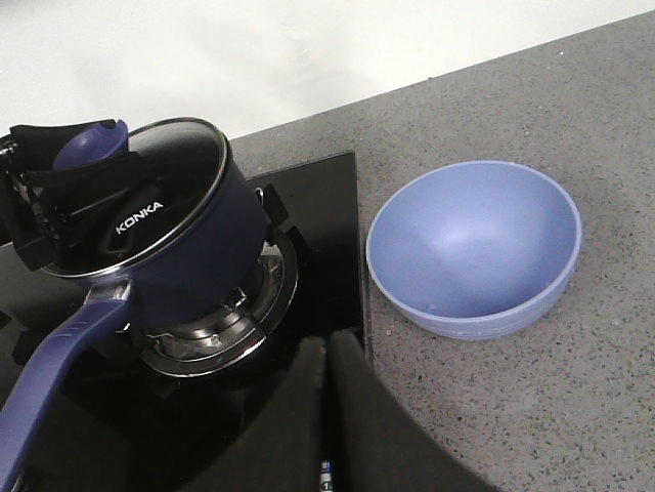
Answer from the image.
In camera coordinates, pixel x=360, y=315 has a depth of 43.1cm.
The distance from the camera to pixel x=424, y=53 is 60.5cm.
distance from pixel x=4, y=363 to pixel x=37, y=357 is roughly 31.9cm
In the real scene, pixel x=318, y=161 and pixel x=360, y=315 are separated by 22.4cm, point to point.
